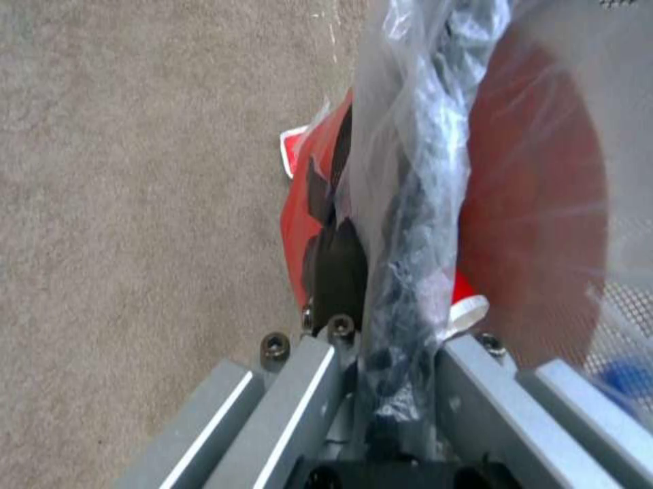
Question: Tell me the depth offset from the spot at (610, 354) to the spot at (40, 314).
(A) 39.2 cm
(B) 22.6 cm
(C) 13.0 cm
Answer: C

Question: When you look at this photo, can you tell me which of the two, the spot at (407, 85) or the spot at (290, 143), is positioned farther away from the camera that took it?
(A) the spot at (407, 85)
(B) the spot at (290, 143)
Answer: B

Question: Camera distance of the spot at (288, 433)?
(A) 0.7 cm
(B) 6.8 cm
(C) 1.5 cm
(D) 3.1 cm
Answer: B

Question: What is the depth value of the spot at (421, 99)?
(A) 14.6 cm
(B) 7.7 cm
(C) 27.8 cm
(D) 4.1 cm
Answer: B

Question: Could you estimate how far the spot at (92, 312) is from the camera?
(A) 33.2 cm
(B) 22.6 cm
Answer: A

